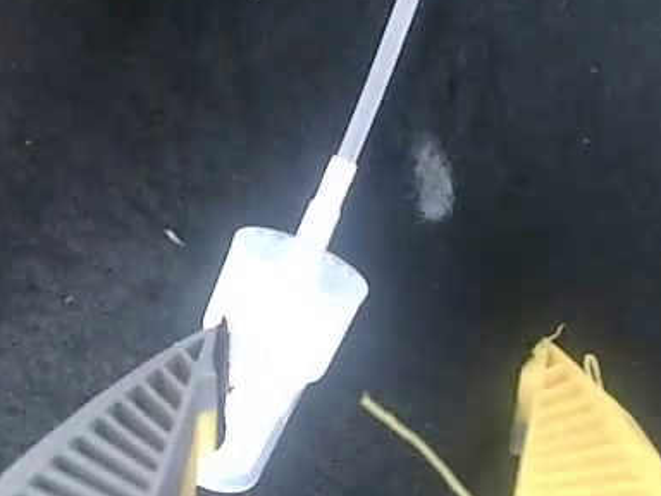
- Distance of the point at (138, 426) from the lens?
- About 4.1 inches
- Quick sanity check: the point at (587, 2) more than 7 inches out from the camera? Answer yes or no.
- No
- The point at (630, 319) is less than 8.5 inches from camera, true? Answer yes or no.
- Yes
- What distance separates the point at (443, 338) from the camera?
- About 5.7 inches
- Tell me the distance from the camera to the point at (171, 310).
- About 5.7 inches
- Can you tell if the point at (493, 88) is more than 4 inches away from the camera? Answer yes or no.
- Yes
